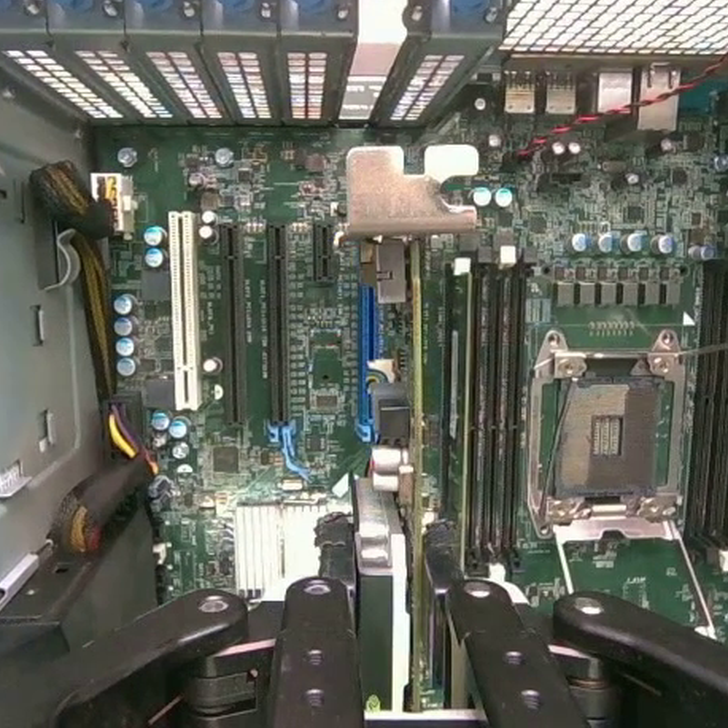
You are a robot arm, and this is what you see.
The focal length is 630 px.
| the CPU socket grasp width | 7.8 cm |
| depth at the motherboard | 30.2 cm |
